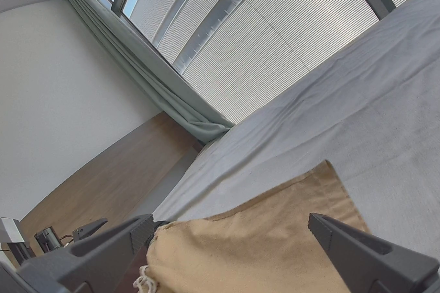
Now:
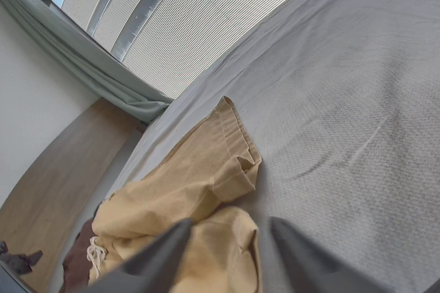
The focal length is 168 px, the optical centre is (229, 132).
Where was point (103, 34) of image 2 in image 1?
[166, 49]
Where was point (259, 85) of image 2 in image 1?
[369, 158]
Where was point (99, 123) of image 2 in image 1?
[157, 136]
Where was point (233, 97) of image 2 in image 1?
[332, 159]
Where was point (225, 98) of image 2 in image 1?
[326, 163]
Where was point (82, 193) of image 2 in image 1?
[129, 202]
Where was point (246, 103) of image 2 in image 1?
[353, 175]
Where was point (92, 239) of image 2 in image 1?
[142, 268]
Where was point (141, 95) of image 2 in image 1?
[202, 115]
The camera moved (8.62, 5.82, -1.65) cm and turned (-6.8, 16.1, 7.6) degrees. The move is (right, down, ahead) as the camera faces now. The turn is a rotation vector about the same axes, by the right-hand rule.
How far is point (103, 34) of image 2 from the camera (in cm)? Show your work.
Match in image 1: (166, 49)
Lens distortion: too large to triangulate
Estimated depth: about 97.7 cm
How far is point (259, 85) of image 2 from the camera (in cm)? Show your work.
Match in image 1: (369, 158)
Lens distortion: too large to triangulate
Estimated depth: about 24.6 cm
